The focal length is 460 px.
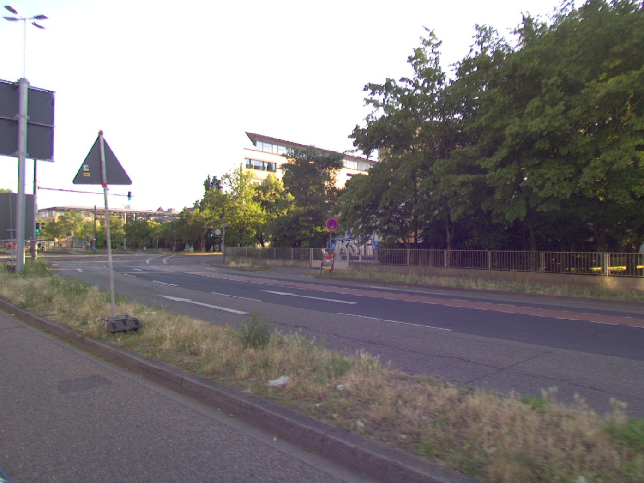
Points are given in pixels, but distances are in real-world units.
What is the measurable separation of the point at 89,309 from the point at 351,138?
1477 cm

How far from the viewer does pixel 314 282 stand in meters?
21.5

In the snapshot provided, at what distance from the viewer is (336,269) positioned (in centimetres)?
2858

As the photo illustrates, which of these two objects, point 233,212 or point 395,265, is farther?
point 233,212

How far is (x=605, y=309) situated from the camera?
11627 millimetres

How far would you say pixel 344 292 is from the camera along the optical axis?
15497mm

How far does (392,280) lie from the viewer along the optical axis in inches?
782

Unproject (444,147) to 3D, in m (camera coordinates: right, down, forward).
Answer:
(6.14, -4.59, 22.66)

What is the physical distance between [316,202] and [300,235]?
255cm

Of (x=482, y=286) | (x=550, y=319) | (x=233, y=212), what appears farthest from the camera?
(x=233, y=212)

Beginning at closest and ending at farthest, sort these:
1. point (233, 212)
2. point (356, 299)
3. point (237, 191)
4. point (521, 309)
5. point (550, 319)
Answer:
point (550, 319) < point (521, 309) < point (356, 299) < point (233, 212) < point (237, 191)

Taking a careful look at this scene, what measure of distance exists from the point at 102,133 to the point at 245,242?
124ft

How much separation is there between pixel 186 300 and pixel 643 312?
11.7m

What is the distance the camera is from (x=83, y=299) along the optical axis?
9.97 m

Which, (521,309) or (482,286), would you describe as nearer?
(521,309)

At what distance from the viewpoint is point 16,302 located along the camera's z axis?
10.7 m

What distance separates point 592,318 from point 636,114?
7.10 m

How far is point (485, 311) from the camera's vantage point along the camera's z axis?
34.9ft

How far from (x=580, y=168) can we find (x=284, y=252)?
74.6 ft

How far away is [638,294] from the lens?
1323 cm

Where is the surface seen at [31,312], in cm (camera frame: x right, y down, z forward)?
(-564, 135, 930)

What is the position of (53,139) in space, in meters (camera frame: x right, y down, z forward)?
(-10.73, -3.99, 18.98)
